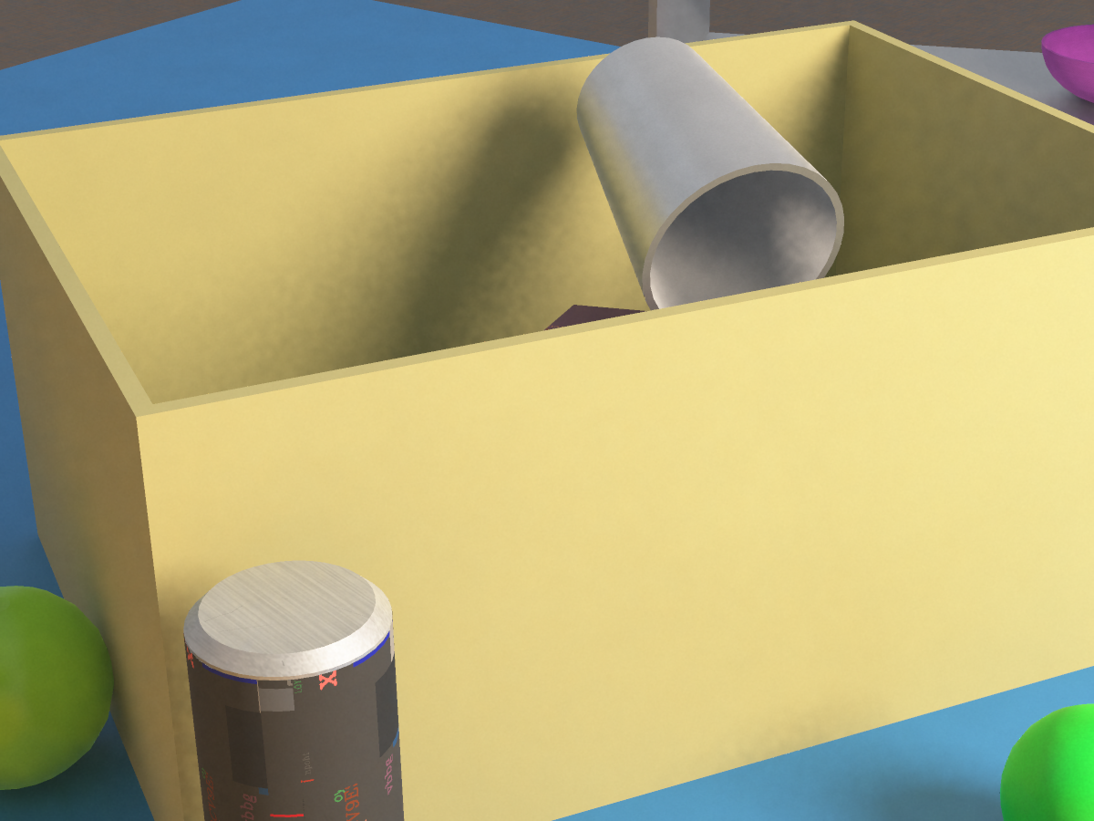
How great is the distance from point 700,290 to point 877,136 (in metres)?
0.16

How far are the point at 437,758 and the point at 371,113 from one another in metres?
0.29

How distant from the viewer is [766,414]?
59.8 cm

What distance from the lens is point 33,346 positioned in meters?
0.69

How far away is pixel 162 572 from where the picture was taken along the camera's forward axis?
53.5 cm

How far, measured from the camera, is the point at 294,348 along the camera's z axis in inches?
31.87

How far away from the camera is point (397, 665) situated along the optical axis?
1.902ft

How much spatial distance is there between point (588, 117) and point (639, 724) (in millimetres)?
247

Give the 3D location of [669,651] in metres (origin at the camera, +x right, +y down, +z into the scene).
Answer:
(0.039, 0.077, 0.621)

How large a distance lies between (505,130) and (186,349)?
15.9 centimetres

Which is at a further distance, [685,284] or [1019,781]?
[685,284]

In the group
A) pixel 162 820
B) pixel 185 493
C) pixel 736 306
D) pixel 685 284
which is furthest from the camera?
pixel 685 284

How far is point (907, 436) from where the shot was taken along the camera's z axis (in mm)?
625

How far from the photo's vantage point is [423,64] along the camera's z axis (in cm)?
141.9

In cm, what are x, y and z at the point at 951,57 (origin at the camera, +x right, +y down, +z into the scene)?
(43.7, -38.2, 210.4)

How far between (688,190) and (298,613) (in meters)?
0.25

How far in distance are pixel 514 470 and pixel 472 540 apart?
2.5 centimetres

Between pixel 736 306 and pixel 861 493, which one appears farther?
pixel 861 493

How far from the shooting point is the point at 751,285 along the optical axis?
73.8 cm

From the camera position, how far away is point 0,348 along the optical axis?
972 millimetres

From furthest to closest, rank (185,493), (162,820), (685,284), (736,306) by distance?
(685,284), (162,820), (736,306), (185,493)

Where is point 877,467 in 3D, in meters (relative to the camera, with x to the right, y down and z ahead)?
(0.106, 0.018, 0.625)

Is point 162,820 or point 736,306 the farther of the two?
point 162,820
